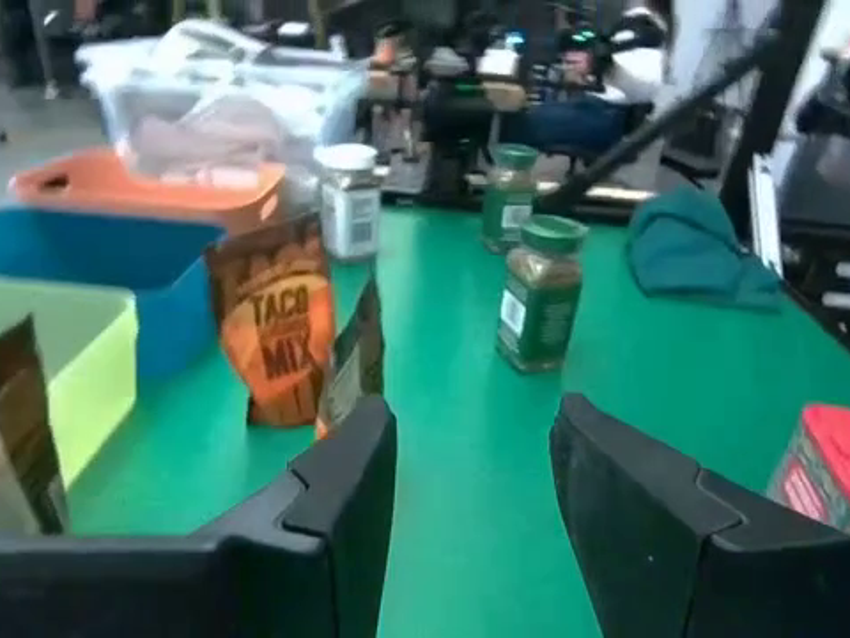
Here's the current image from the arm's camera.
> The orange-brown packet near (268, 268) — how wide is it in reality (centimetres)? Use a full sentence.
The width across the orange-brown packet near (268, 268) works out to 6.4 cm.
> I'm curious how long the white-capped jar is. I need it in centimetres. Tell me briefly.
At its longest, the white-capped jar measures roughly 10.7 cm.
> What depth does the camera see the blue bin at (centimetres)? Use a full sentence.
Measured from the camera, the blue bin is 47.1 cm away.
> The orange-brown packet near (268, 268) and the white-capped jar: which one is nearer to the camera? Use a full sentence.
Comparing the orange-brown packet near (268, 268) and the white-capped jar, the smaller distance from the camera belongs to the orange-brown packet.
